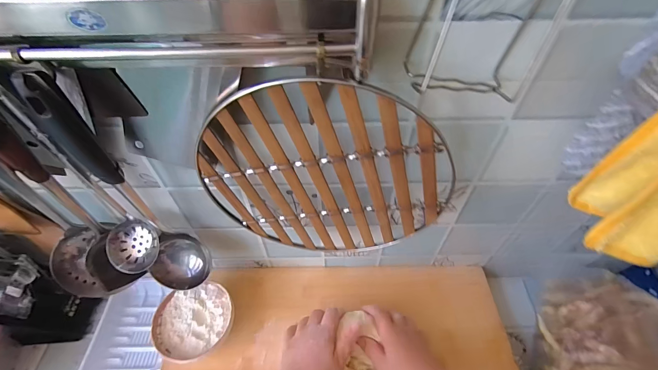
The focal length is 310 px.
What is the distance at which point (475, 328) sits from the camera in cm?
51.8

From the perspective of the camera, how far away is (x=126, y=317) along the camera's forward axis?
57.2cm

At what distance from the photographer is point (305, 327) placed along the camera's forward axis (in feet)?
1.46

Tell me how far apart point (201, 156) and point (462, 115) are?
272mm

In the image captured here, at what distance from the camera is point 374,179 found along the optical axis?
328 mm

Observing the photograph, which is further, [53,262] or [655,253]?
[53,262]

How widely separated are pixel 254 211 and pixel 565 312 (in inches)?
20.82

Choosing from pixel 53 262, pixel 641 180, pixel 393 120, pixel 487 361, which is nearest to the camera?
pixel 393 120

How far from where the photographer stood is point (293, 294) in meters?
0.55

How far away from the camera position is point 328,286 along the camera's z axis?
0.56m

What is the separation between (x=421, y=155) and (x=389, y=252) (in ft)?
1.09

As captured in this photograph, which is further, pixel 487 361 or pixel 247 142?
pixel 487 361

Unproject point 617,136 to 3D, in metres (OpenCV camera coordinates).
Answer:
(0.261, -0.044, 0.284)

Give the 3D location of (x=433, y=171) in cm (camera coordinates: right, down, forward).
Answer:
(10.4, -1.3, 31.0)

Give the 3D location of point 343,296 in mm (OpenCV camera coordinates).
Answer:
(25, 199, 556)

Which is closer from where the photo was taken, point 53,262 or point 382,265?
point 53,262

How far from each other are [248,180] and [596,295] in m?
0.60

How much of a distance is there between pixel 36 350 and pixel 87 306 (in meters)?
0.10

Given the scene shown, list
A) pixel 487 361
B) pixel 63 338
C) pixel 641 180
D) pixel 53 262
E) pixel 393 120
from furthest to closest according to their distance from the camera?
pixel 63 338, pixel 487 361, pixel 53 262, pixel 641 180, pixel 393 120

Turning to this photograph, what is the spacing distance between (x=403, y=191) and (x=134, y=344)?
55.8 centimetres

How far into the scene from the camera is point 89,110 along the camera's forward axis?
0.949 feet

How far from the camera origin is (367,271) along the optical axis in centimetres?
58.6

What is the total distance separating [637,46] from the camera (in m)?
0.25
